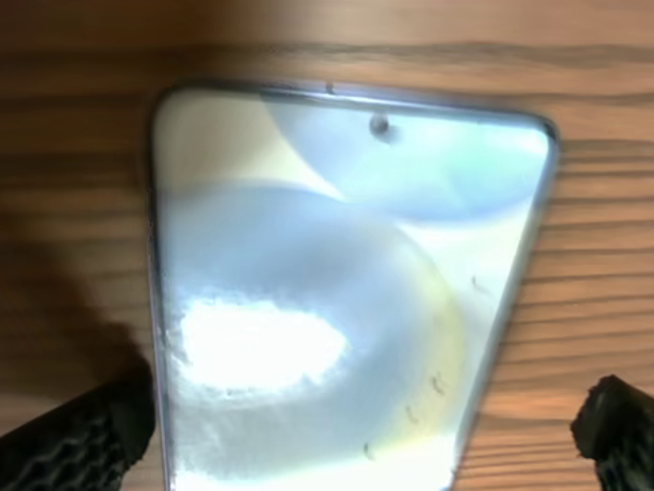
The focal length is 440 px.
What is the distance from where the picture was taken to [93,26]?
68 millimetres

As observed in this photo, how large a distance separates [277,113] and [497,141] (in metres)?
0.046

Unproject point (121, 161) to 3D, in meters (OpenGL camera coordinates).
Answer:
(-0.035, 0.014, -0.077)

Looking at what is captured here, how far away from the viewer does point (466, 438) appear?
13.2cm

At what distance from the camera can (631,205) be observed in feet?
0.350

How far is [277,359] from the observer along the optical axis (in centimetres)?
10.1

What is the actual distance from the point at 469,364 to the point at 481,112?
67 mm

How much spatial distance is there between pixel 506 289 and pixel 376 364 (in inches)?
1.48

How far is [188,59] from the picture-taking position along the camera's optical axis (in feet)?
0.238

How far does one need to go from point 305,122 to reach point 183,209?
0.028 metres

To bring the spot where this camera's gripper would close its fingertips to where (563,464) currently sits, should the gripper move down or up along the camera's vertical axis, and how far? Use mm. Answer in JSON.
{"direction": "down", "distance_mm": 44}

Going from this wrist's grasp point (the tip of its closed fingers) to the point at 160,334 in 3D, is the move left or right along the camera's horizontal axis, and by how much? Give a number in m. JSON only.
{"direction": "left", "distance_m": 0.038}

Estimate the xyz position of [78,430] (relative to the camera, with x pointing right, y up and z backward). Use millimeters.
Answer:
(-40, -30, -72)

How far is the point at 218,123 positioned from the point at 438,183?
45mm

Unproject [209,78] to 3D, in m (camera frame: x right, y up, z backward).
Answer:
(-0.020, 0.028, -0.074)

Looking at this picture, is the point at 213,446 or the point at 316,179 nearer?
the point at 316,179

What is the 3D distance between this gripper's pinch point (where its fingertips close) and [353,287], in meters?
0.025

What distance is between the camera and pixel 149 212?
0.269ft

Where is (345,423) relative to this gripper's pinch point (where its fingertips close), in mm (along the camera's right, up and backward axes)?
(1, -12, -20)

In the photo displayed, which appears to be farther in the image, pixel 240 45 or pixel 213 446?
pixel 213 446

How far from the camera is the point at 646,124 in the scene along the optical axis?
0.097m

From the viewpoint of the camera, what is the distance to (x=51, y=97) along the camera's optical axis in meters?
0.071

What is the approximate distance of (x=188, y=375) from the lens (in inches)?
3.90
